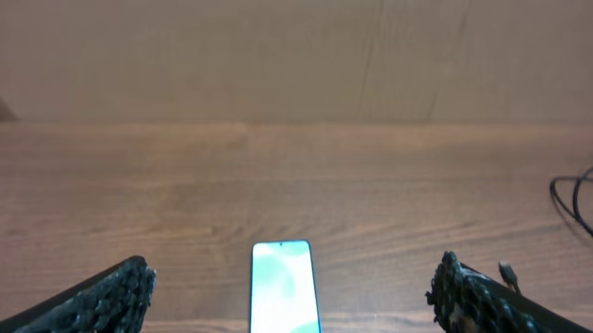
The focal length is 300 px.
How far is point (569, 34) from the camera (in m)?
0.51
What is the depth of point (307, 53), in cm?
51.8
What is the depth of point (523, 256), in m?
0.39
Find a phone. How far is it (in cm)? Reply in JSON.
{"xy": [284, 309], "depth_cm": 33.0}
